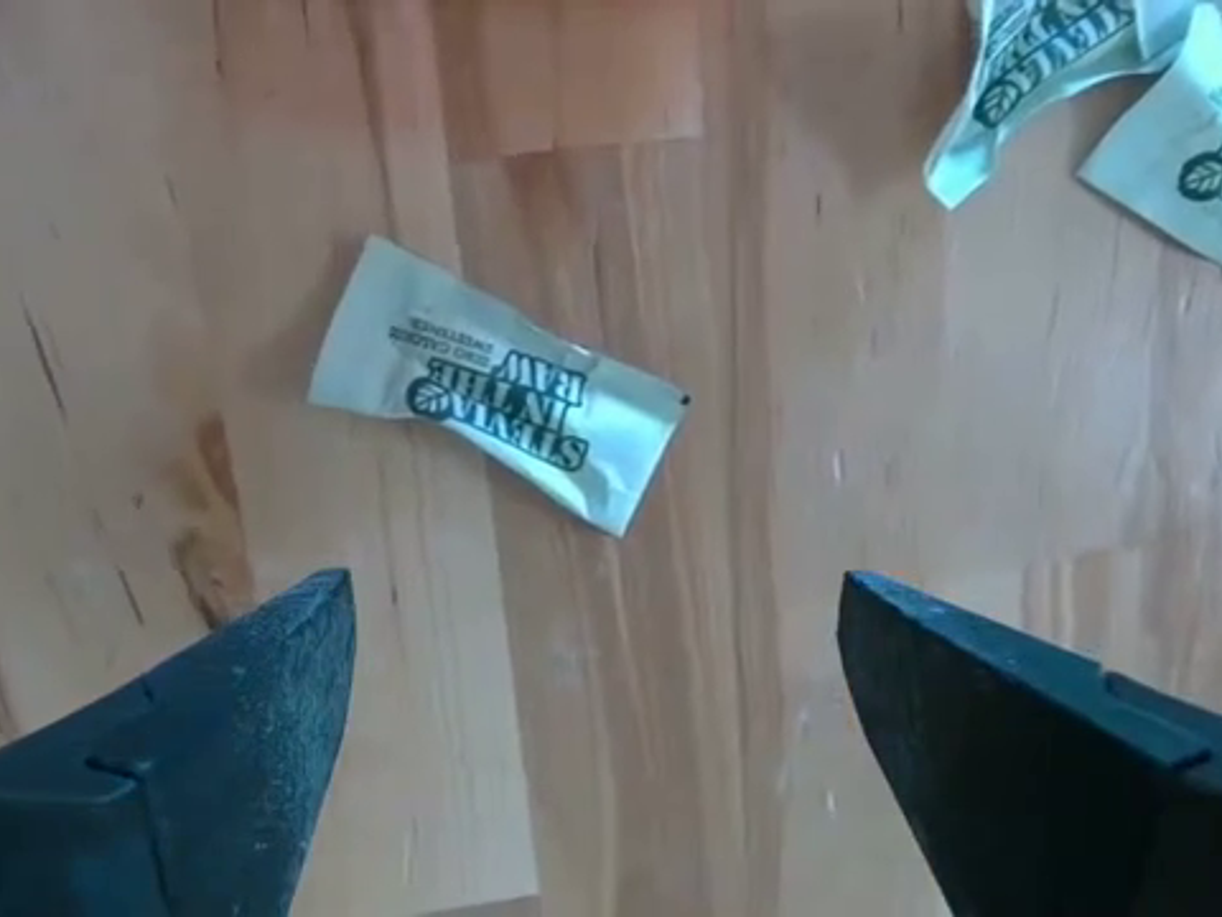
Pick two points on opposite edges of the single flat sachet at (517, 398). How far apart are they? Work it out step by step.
Actual size ≈ 6.2 cm
Opposite edges: (335, 314), (658, 464)
Apparent size = √((658 − 335)² + (464 − 314)²) = 356 px
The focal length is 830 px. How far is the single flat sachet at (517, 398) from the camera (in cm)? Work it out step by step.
Depth = focal length × actual size / apparent size = 830 × 6.2 / 356 = 14.5 cm
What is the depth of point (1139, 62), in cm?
14.3
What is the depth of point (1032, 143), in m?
0.148
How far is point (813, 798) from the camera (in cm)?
17.2
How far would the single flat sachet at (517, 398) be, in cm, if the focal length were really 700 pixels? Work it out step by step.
Depth = focal length × actual size / apparent size = 700 × 6.2 / 356 = 12.2 cm
